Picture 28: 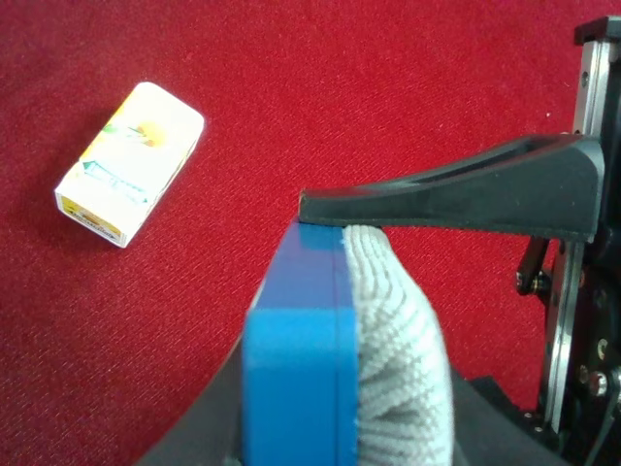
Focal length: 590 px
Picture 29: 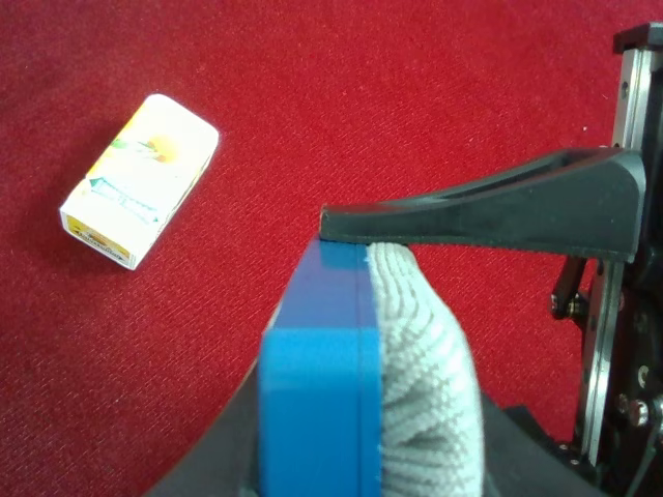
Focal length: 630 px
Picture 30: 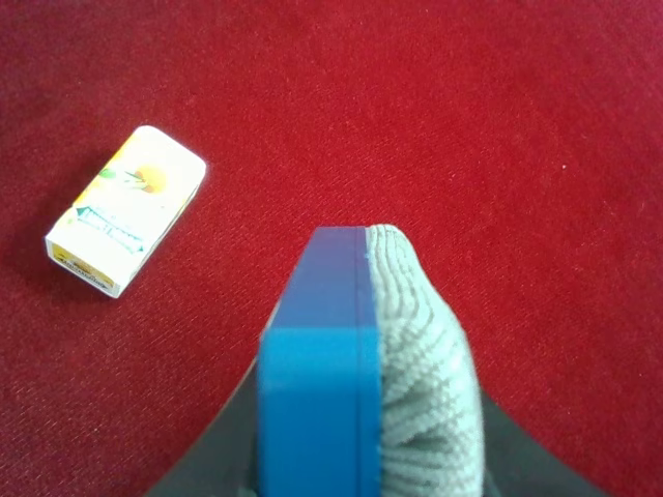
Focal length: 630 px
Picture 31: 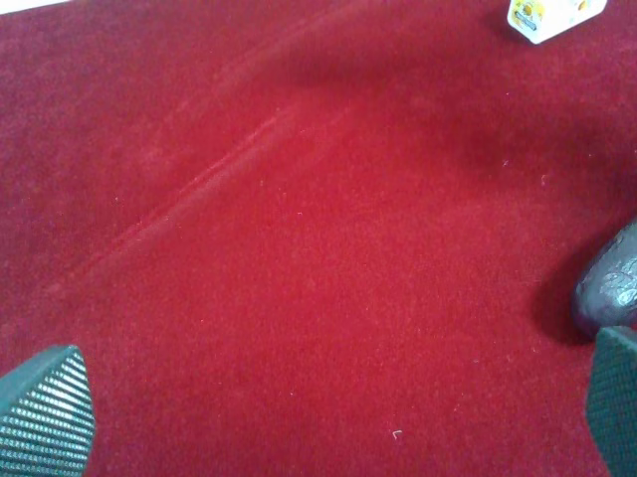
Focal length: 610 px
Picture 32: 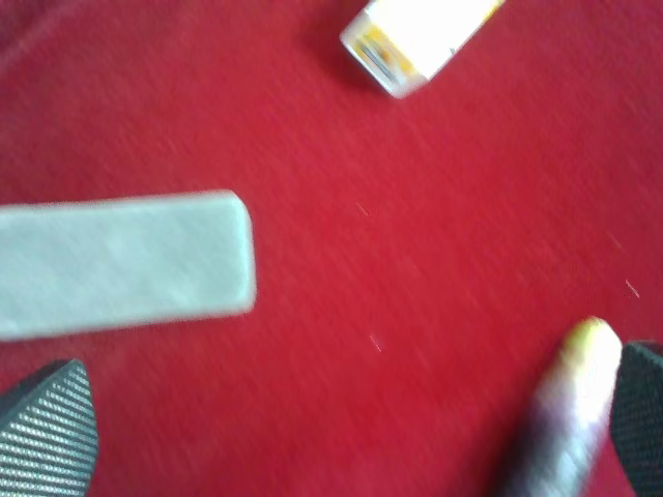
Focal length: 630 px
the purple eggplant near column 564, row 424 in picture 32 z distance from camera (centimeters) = 33.8
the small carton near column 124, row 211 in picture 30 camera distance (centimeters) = 31.3
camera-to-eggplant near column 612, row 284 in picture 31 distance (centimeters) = 35.8
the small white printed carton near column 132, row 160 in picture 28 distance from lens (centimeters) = 30.9
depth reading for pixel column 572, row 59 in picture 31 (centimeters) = 52.2
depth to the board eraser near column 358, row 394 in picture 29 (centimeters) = 7.1
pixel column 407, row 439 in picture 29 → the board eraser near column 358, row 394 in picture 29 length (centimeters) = 1.1
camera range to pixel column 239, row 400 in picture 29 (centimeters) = 9.7
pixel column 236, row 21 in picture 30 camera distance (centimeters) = 42.0
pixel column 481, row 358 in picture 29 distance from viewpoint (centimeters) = 39.9
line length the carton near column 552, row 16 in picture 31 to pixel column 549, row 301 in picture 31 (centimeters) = 26.0
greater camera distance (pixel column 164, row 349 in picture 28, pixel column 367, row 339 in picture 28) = pixel column 164, row 349 in picture 28
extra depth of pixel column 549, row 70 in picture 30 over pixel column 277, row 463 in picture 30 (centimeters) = 44.3
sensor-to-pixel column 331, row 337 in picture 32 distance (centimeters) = 33.6
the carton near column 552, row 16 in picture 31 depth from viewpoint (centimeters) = 51.4
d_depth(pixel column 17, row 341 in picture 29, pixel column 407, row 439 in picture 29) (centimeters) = 23.5
